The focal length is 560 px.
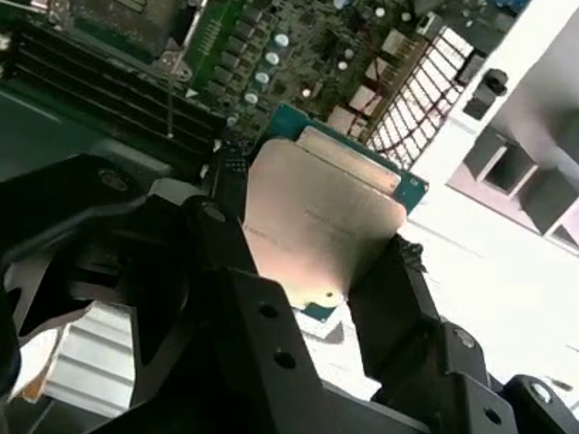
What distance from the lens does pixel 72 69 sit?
0.360 meters

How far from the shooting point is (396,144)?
0.297 m

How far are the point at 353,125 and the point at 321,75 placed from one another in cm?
4.2

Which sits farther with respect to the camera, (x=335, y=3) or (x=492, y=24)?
(x=335, y=3)

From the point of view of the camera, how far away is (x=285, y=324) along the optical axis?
8.4cm

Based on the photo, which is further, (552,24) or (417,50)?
(417,50)

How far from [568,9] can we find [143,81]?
0.250 meters

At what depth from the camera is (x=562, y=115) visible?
397mm

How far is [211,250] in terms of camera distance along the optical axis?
97mm

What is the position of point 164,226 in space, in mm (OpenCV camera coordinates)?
(-24, 2, 108)

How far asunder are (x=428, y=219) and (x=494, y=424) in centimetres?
36.4

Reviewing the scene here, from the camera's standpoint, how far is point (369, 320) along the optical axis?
14.5 centimetres

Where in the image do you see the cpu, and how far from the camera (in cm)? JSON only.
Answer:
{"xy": [326, 192], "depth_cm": 14.9}

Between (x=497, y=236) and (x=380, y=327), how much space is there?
345 millimetres

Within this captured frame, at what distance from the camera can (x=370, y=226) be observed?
152 millimetres

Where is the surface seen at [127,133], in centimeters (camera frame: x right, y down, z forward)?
(-11.0, -5.6, 38.2)

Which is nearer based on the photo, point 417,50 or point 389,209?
point 389,209

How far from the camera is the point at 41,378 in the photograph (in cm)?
51.3
